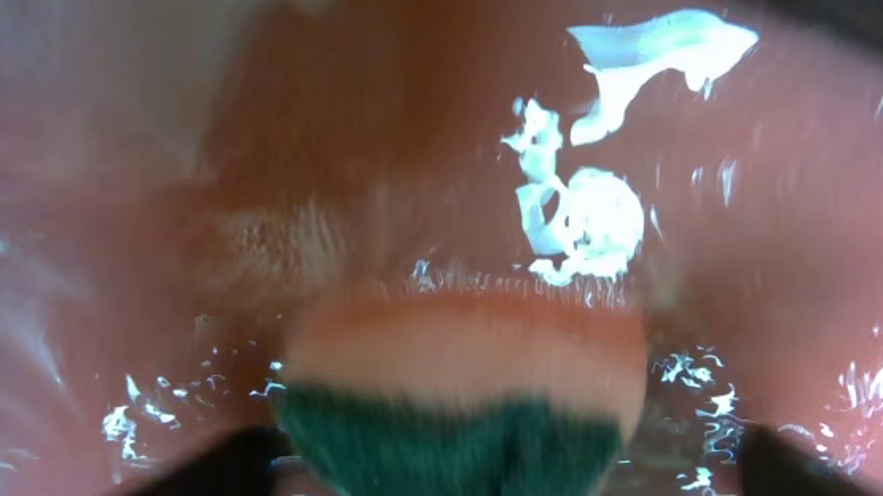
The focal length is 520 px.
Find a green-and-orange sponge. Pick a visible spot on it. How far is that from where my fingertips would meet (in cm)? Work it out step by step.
Where the fingertips would meet: at (503, 446), depth ≈ 9.5 cm
Green-and-orange sponge: at (461, 393), depth ≈ 7.5 cm
Ahead = object depth − fingertip depth = 7.5 − 9.5 = -2.0 cm
Right of the fingertips ≈ -0.6 cm
Down from the fingertips ≈ -1.5 cm
Straight-line distance = √(ahead² + right² + down²) = √((-2.0)² + (-0.6)² + (-1.5)²) = 2.6 cm
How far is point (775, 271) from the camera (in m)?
0.079
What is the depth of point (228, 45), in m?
0.065
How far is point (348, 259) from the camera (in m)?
0.073
